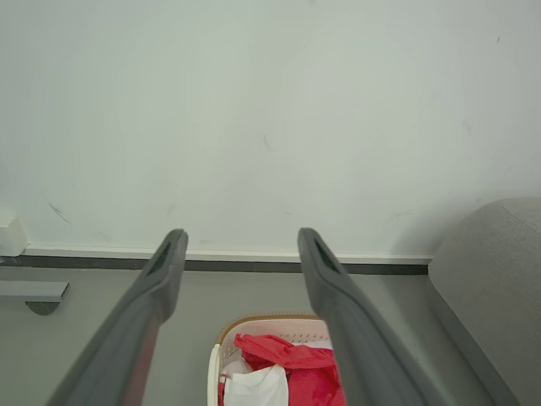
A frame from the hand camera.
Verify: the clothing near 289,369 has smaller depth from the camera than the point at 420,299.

yes

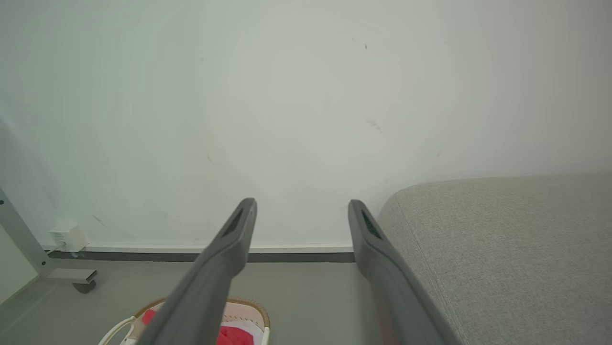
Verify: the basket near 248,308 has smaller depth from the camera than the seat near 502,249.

no

